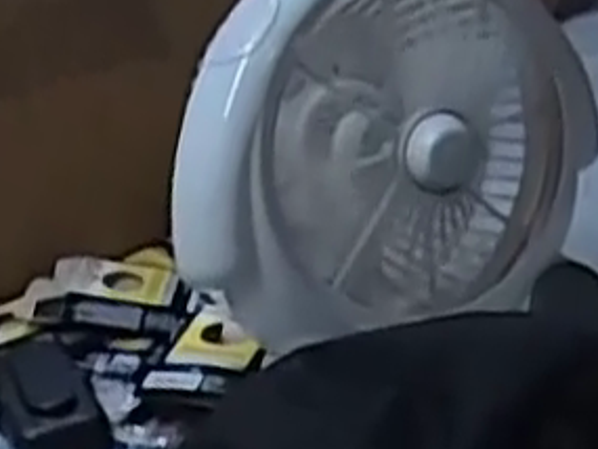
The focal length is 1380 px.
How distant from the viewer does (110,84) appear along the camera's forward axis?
886 mm

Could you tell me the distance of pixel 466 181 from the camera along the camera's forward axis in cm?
70.8

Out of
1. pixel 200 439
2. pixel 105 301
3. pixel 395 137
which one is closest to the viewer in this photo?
pixel 200 439

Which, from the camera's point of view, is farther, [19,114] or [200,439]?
[19,114]

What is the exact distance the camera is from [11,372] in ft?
2.554

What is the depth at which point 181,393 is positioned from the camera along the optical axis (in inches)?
27.78

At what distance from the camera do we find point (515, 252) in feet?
2.548

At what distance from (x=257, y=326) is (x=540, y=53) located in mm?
222

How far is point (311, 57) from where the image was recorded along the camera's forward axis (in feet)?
2.697

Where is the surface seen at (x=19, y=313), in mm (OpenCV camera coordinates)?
(-168, 54, 837)

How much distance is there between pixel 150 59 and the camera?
90.7 cm

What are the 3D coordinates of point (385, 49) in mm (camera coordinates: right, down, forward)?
(51, -103, 819)

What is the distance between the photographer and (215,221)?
0.672 m

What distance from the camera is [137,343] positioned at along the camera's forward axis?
32.00 inches

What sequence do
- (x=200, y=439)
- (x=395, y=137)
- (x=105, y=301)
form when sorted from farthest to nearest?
(x=105, y=301) → (x=395, y=137) → (x=200, y=439)

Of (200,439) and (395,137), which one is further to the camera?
(395,137)

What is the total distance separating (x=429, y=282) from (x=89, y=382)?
203 millimetres

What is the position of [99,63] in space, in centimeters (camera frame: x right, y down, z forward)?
(-12.4, -10.0, 87.6)

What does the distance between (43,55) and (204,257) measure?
0.227 metres

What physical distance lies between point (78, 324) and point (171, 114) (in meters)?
0.171

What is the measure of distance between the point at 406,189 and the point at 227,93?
10.6 cm
